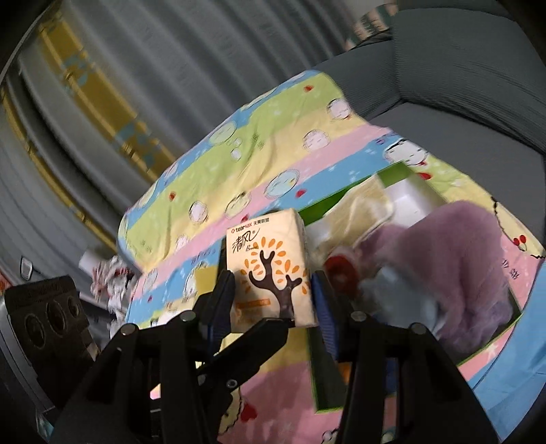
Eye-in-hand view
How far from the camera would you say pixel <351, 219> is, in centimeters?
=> 27.3 cm
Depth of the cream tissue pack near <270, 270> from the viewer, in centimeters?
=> 11.5 cm
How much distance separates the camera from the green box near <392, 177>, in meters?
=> 0.281 m
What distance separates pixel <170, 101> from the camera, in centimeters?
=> 81.2 cm
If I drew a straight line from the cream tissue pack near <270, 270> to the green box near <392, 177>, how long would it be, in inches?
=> 10.5 in
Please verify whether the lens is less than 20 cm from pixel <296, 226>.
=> yes
